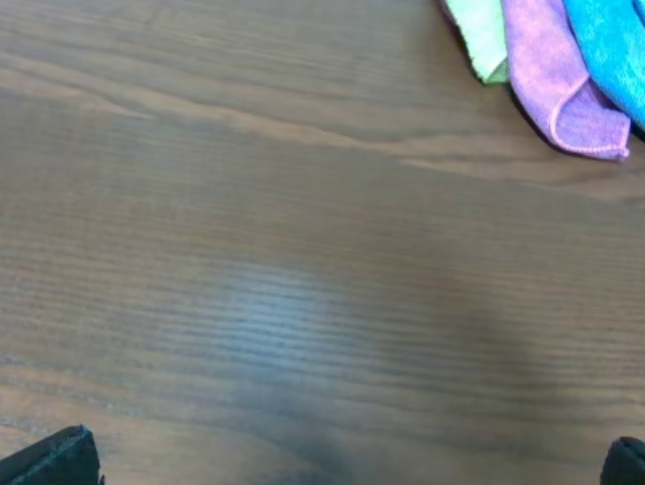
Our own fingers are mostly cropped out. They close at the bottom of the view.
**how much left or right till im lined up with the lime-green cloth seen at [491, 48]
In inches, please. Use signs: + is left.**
-4

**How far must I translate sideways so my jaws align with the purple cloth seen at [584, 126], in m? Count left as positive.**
-0.15

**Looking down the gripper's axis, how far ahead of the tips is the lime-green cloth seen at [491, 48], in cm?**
31

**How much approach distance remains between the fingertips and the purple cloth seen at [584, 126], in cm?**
28

